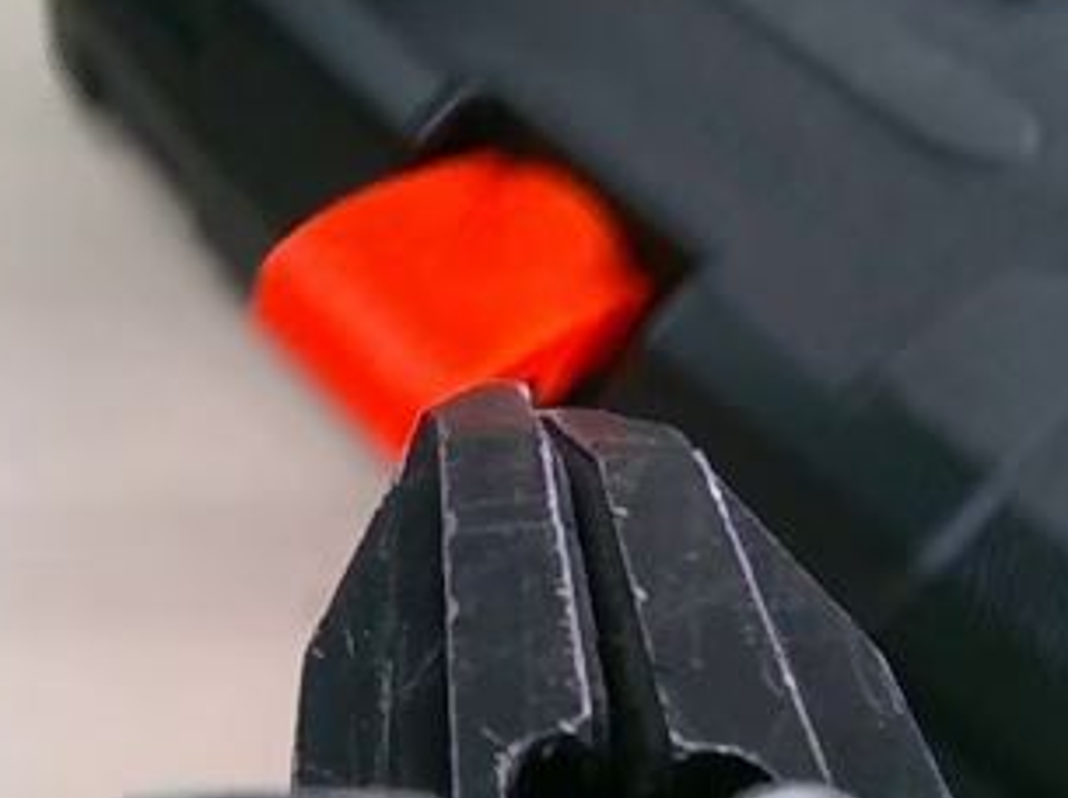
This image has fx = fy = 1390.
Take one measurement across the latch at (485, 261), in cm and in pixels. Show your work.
Real size ≈ 3.9 cm
Edges: (338, 402), (572, 180)
Size in pixels = √((572 − 338)² + (402 − 180)²) = 323 px
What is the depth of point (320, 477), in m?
0.188
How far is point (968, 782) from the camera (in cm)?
15.2
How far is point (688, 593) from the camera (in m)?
0.072
